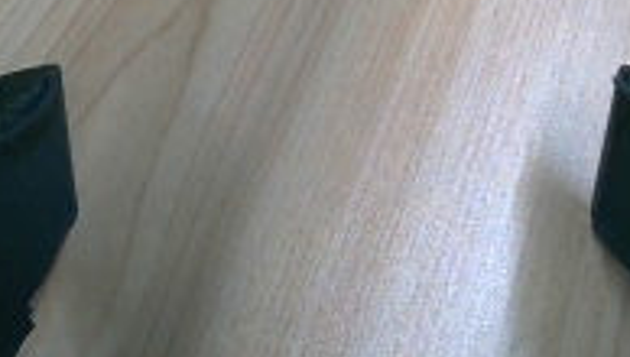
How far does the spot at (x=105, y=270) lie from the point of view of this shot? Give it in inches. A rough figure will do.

4 in

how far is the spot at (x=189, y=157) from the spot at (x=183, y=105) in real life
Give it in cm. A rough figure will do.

1 cm

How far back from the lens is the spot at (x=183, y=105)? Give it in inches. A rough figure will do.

4 in

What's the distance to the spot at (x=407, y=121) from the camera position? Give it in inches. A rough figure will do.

4 in

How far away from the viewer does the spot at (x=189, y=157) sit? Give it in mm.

107 mm

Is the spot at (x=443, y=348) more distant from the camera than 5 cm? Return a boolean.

True

